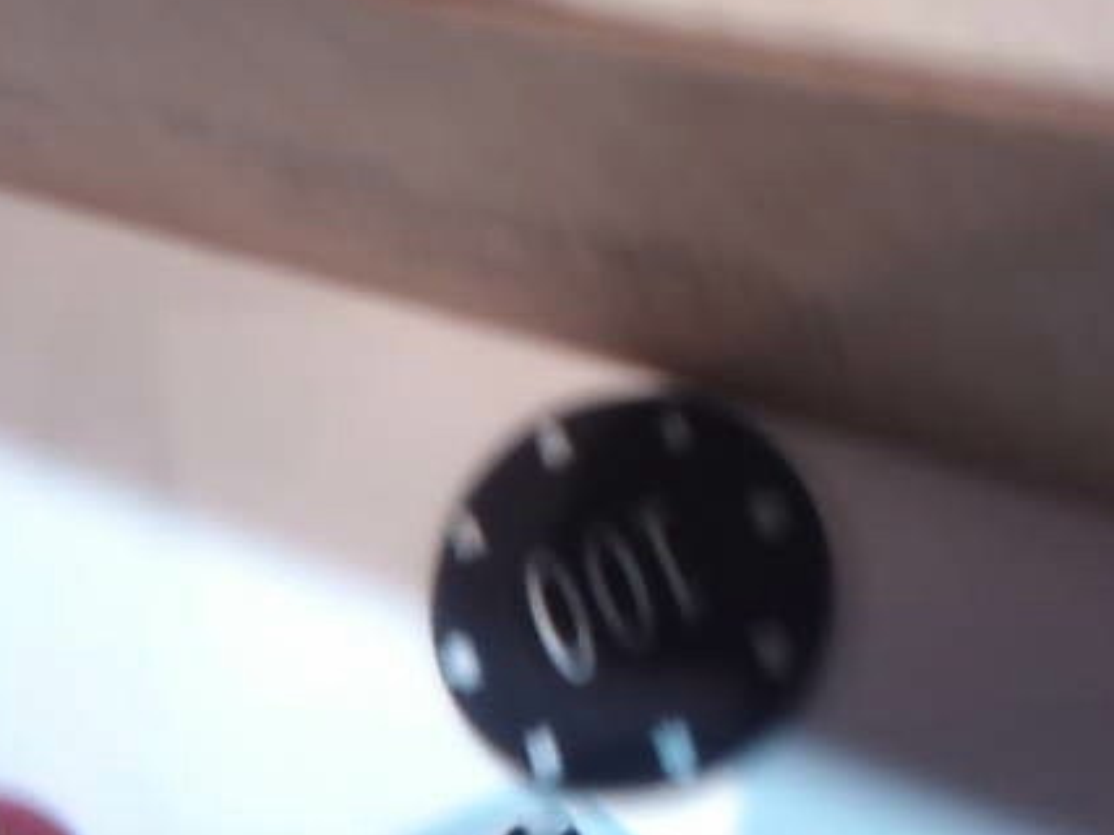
For a two-finger grasp, how wide is the chip?
A) 9.3 centimetres B) 6.0 centimetres C) 3.8 centimetres D) 14.5 centimetres
Answer:
C
